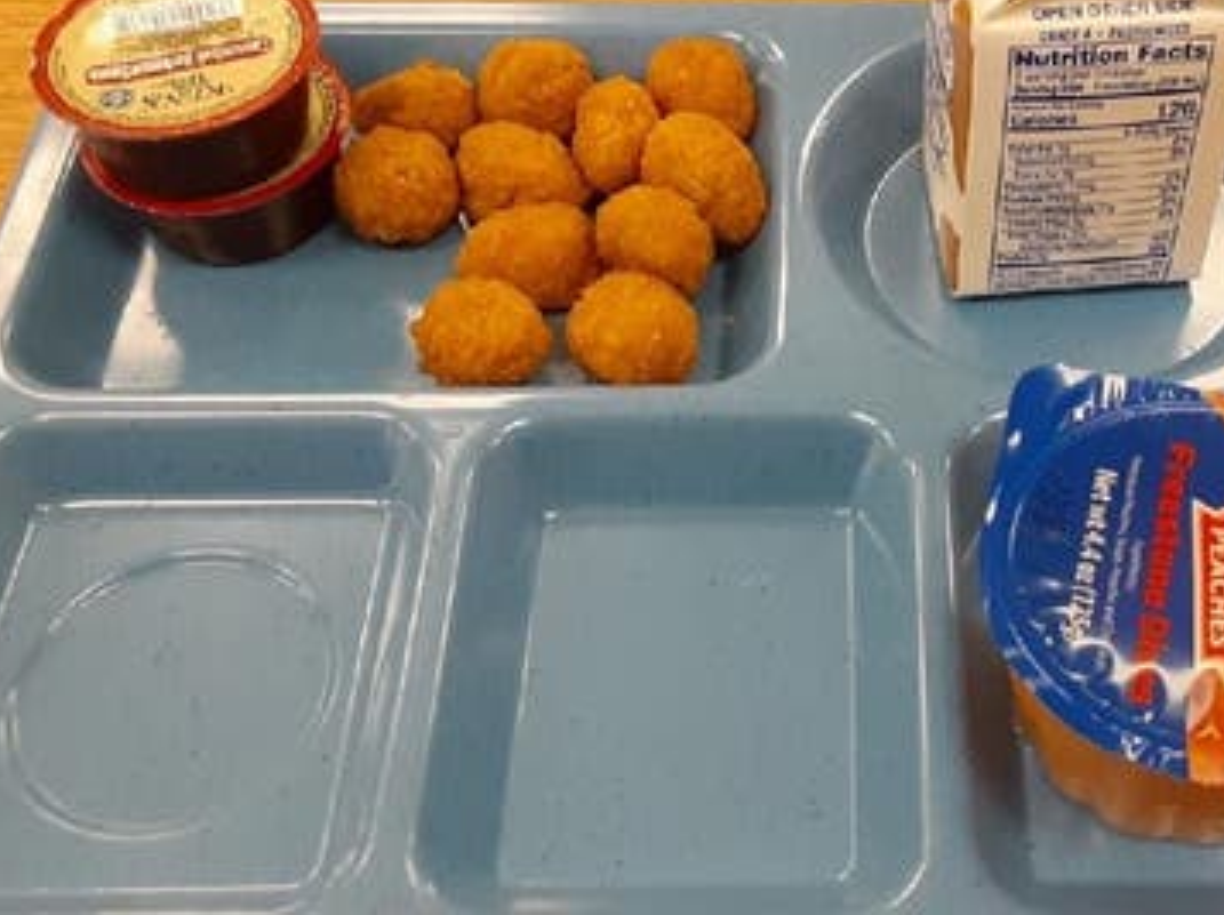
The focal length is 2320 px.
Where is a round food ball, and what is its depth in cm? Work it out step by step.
Position in the image: (481, 334)
Edge pixels: (409, 327), (553, 344)
Apparent size = sqrt((553 - 409)^2 + (344 - 327)^2) = 145 px
Physical size ≈ 3.6 cm
Distance from the camera = focal length * physical size / apparent size = 2320 * 3.6 / 145 = 57.6 cm
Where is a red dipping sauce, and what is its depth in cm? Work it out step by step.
Position in the image: (183, 77)
Edge pixels: (32, 73), (306, 77)
Apparent size = sqrt((306 - 32)^2 + (77 - 73)^2) = 274 px
Physical size ≈ 6.9 cm
Distance from the camera = focal length * physical size / apparent size = 2320 * 6.9 / 274 = 58.4 cm
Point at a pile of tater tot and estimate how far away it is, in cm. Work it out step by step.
Position in the image: (560, 203)
Edge pixels: (341, 210), (766, 193)
Apparent size = sqrt((766 - 341)^2 + (210 - 193)^2) = 425 px
Physical size ≈ 11.1 cm
Distance from the camera = focal length * physical size / apparent size = 2320 * 11.1 / 425 = 60.6 cm
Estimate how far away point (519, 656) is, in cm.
54.2
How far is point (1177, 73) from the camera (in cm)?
53.3
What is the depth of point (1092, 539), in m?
0.49
